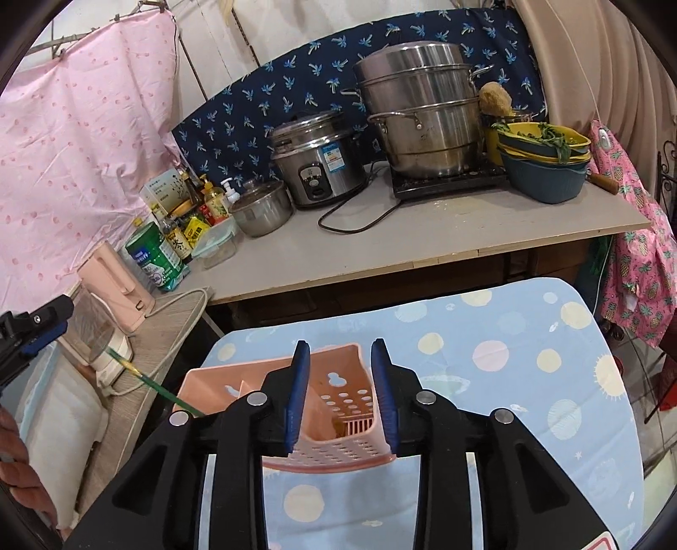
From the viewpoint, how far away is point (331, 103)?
2.444ft

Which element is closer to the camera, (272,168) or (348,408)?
(348,408)

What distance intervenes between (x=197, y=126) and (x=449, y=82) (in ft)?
3.14

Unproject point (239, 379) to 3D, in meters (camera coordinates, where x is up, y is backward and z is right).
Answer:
(-0.094, -0.234, -0.100)

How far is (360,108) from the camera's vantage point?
749mm

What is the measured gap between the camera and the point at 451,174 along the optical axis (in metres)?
0.53

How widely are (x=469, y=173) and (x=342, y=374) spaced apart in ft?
1.77

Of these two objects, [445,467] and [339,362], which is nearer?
[445,467]

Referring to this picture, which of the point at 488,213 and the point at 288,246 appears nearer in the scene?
the point at 488,213

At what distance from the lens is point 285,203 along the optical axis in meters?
0.73

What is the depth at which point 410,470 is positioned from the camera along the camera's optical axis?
0.21m

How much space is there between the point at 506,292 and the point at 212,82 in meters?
1.26

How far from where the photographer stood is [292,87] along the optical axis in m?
0.71

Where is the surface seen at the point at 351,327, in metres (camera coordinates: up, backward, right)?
(-0.067, -0.406, 0.017)

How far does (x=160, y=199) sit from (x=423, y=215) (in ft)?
3.11

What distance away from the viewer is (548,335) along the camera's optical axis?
0.848 ft

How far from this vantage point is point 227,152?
3.018ft

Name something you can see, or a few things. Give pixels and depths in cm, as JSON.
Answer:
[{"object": "pale blue cloth", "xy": [487, 339], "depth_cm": 29.8}]
